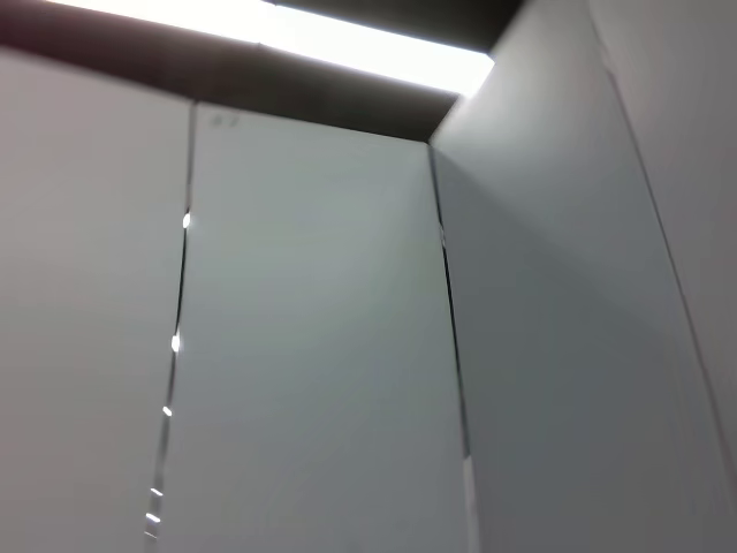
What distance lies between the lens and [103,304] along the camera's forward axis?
2.888ft

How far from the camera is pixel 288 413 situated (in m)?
0.905

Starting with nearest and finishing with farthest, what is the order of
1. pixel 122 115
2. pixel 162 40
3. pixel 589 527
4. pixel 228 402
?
1. pixel 589 527
2. pixel 228 402
3. pixel 122 115
4. pixel 162 40

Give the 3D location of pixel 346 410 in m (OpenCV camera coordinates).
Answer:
(-0.040, 0.178, 0.937)

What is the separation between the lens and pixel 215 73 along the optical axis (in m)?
2.850

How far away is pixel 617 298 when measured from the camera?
0.753 metres

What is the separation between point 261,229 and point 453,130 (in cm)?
38.4

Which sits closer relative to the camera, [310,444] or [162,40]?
[310,444]

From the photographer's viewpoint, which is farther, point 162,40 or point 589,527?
point 162,40

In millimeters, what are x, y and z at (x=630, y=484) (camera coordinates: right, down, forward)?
(249, 202, 688)

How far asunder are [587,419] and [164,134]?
2.343 ft

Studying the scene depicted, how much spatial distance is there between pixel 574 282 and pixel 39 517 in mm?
647

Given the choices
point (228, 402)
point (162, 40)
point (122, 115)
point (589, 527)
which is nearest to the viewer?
point (589, 527)

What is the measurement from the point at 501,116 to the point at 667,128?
34.6 cm

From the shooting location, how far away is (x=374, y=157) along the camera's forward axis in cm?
119.0

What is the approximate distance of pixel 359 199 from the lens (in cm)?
112.9

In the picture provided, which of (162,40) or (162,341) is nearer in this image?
(162,341)

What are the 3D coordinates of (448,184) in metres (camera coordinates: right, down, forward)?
(0.122, -0.156, 1.169)

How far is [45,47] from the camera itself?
265.7 cm

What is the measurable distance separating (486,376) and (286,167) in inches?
17.78

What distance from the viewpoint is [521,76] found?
100.8 centimetres

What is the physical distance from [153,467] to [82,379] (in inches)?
5.28

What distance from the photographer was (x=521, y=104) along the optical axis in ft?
3.273
